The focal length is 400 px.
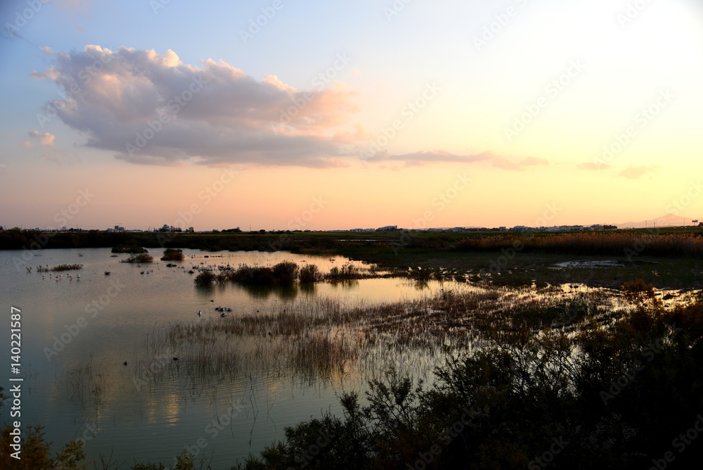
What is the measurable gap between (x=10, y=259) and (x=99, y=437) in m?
47.6

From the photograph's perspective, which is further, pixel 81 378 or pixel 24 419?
pixel 81 378

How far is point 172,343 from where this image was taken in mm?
12477

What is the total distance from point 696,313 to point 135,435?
9.35 meters

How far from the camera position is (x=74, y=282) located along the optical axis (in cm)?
2619

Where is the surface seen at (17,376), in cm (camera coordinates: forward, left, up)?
(977, 827, -350)

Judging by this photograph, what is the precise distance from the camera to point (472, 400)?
512 centimetres

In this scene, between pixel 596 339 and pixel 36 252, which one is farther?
pixel 36 252

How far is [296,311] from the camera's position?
1759cm

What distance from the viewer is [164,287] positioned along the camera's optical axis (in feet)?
81.1

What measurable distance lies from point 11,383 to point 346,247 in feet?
187

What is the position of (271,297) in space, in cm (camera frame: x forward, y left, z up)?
(2194, 447, -345)

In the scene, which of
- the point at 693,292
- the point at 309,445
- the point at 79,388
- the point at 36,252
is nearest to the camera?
the point at 309,445

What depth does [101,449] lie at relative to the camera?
664 centimetres

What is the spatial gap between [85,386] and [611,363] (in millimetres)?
10576

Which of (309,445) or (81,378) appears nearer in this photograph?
(309,445)

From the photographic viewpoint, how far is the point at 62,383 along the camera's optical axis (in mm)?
9414

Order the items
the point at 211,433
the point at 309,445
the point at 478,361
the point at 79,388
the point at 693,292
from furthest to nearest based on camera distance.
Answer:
the point at 693,292 > the point at 79,388 > the point at 211,433 > the point at 478,361 > the point at 309,445

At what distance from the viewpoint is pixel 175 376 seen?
386 inches

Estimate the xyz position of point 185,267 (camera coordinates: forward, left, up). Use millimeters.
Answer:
(37219, 15594, -3013)

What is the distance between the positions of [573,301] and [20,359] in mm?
19400

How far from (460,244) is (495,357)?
4899cm

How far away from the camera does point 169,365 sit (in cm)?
1052
